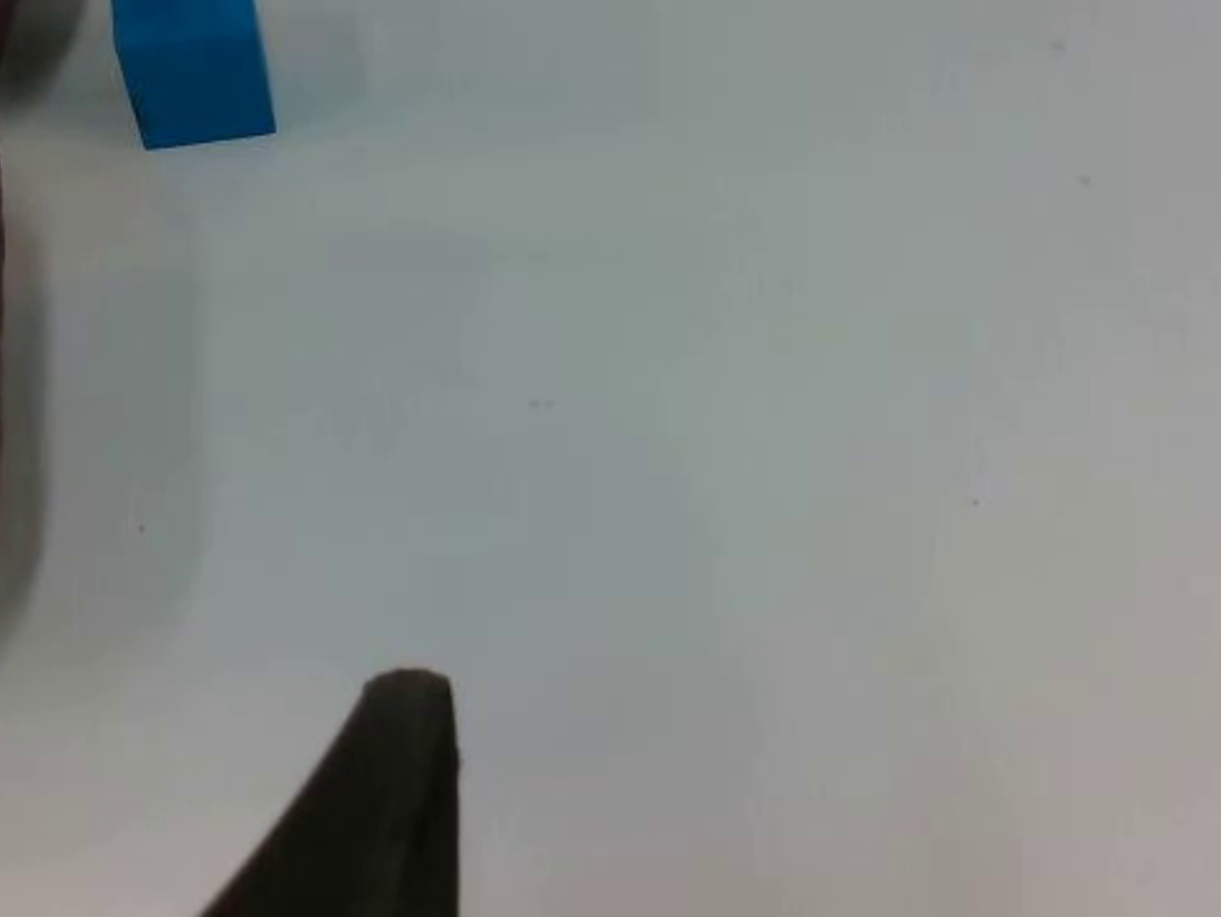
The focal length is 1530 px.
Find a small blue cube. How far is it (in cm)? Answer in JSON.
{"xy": [189, 48], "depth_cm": 53.1}
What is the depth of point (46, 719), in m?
0.419
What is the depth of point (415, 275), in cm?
52.2
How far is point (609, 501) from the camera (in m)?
0.461
